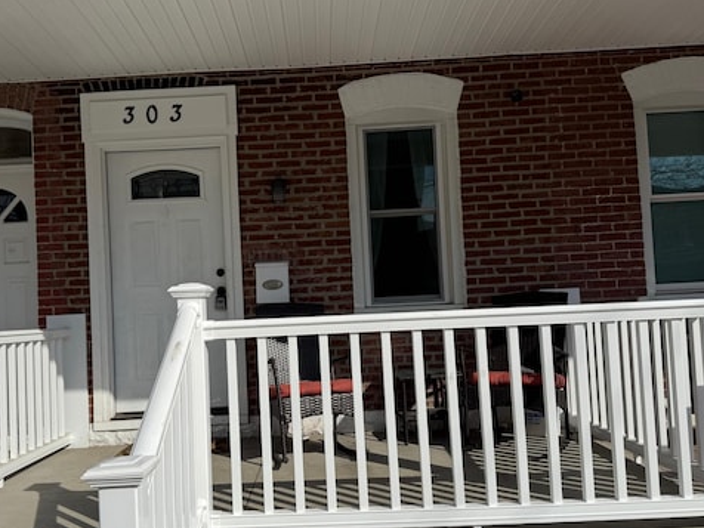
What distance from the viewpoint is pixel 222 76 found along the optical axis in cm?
516

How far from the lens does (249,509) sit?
10.4 ft

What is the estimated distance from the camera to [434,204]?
17.5 ft

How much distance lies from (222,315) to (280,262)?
571 millimetres

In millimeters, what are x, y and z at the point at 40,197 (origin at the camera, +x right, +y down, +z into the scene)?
(-2260, -484, 5061)

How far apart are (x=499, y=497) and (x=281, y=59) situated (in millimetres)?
3287

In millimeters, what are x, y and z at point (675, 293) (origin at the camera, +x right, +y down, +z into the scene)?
(2295, 215, 5256)

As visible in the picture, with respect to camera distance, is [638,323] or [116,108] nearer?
[638,323]

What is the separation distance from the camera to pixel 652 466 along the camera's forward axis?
2.86m

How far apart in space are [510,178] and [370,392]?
1833 mm

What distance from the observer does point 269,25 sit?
443 centimetres

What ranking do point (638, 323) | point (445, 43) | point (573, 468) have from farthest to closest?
point (445, 43) → point (573, 468) → point (638, 323)

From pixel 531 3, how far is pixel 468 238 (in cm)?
159

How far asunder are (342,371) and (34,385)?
6.72 ft

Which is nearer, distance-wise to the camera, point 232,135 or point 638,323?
point 638,323

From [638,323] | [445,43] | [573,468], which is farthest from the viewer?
[445,43]

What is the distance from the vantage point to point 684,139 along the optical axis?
544 cm

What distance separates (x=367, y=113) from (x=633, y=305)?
9.11 feet

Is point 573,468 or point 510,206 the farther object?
point 510,206

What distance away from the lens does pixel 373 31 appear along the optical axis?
4636 mm

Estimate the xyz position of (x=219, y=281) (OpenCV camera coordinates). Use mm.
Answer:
(-962, 129, 5128)

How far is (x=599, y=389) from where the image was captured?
14.7 feet

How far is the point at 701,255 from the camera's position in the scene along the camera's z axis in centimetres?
539
